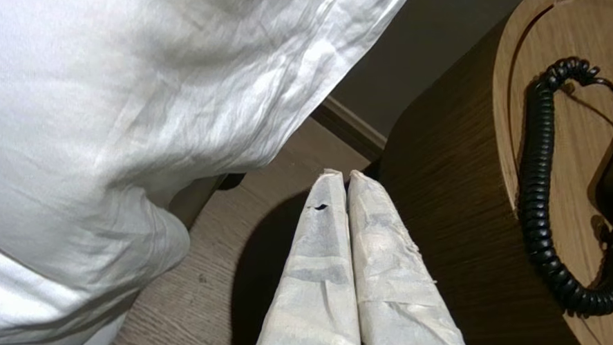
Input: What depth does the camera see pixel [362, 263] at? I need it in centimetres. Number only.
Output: 9.1
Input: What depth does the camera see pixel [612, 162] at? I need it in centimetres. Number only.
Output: 31.8
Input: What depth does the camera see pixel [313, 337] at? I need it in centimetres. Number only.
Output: 7.5
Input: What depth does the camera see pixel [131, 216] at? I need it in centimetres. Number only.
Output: 19.5
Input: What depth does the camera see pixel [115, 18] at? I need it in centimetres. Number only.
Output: 16.2
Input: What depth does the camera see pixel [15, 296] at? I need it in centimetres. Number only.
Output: 18.1
